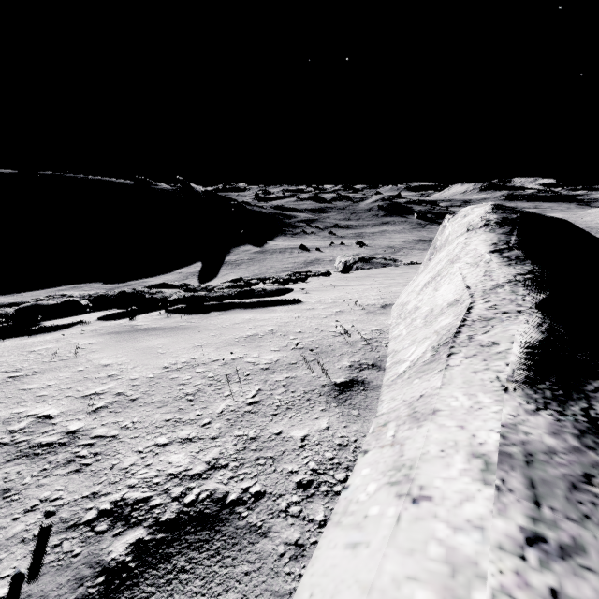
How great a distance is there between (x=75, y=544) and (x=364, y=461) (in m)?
1.16

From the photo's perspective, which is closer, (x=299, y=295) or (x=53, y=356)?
(x=53, y=356)

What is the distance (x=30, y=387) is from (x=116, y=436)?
1103 mm

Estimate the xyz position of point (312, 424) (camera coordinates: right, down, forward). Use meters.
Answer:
(0.07, 0.71, 1.71)

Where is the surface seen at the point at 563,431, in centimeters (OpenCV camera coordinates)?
(110, 55, 125)

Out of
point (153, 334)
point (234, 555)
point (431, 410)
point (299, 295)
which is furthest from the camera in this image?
point (299, 295)

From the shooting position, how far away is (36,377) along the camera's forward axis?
232 centimetres

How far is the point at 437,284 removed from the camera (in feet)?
11.2

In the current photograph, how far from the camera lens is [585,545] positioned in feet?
2.73

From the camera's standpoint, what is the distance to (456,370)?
1.77 m

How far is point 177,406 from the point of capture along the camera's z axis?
6.24 feet

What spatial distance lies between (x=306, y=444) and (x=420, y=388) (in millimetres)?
764

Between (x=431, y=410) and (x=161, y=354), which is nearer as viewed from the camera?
(x=431, y=410)

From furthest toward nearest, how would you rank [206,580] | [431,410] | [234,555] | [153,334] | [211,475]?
[153,334] > [431,410] > [211,475] > [234,555] > [206,580]

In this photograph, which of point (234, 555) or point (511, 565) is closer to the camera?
point (511, 565)

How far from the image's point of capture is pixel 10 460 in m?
1.45

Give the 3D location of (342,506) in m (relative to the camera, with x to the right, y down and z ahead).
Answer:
(0.17, 0.82, 1.18)

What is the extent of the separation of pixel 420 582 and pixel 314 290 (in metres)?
6.71

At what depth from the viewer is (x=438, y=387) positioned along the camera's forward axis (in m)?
1.69

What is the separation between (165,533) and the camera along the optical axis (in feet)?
3.55

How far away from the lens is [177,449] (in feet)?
4.96

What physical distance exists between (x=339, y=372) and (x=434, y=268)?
233 cm

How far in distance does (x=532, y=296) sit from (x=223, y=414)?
2471 mm
